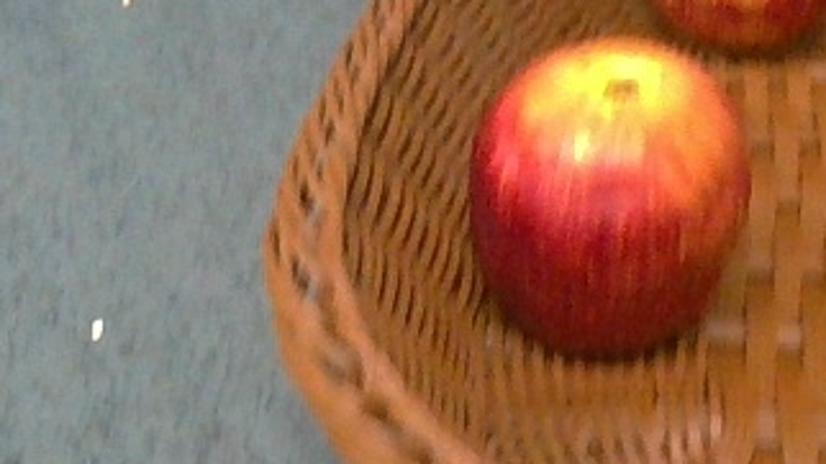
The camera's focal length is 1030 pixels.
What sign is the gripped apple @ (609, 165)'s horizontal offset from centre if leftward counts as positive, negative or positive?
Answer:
negative
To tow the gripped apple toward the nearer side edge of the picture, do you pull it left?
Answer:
no
